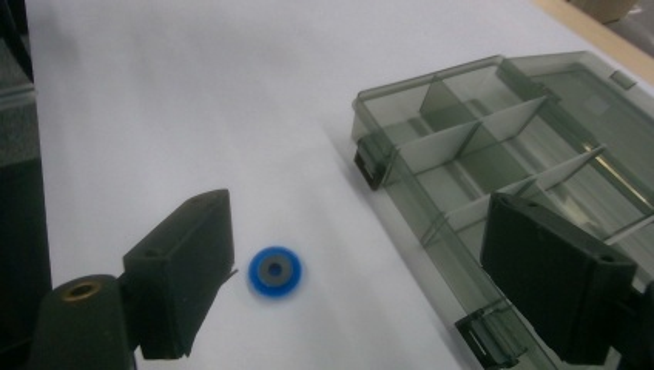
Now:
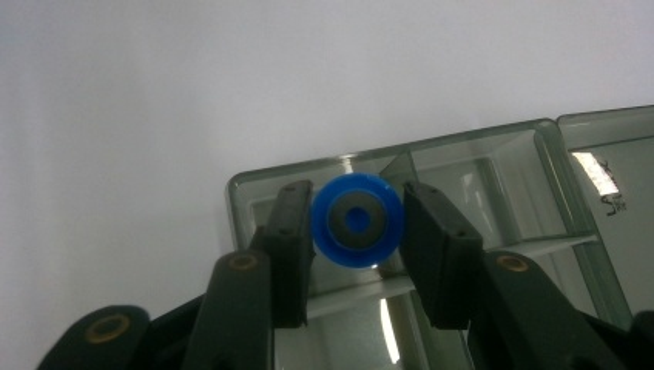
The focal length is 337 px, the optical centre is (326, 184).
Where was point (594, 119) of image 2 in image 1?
[526, 63]
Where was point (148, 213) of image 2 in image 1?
[297, 151]
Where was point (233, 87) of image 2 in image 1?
[323, 89]
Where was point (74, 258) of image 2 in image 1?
[263, 177]
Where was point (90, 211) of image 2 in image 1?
[264, 154]
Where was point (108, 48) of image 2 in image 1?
[248, 81]
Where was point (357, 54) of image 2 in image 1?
[384, 66]
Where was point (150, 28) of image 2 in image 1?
[268, 70]
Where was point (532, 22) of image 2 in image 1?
[474, 40]
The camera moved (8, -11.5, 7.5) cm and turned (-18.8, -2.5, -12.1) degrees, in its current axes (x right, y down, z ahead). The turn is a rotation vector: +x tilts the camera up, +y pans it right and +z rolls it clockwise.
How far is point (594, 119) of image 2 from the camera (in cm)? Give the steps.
Match in image 1: (526, 63)
Lens distortion: small
Without the rotation = (526, 63) rotated by (18.8, 2.5, 12.1) degrees = (624, -29)
Shift in y = -29 - 119 = -148 px
Pixels from centre = -29 - 184 = -213 px
Depth = (focal length · move down - pixels from centre · move ahead) / shift = (337 · (-11.5) - (-213) · 7.5) / (-148) = (-3875.5 - (-1597.5)) / (-148) = -2278 / (-148) = 15.4 cm
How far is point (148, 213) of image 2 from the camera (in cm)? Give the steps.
Match in image 1: (297, 151)
Lens distortion: small
Without the rotation = (297, 151) rotated by (18.8, 2.5, 12.1) degrees = (330, 28)
Shift in y = 28 - 213 = -185 px
Pixels from centre = 28 - 184 = -156 px
Depth = (focal length · move down - pixels from centre · move ahead) / shift = (337 · (-11.5) - (-156) · 7.5) / (-185) = (-3875.5 - (-1170)) / (-185) = -2705.5 / (-185) = 14.6 cm
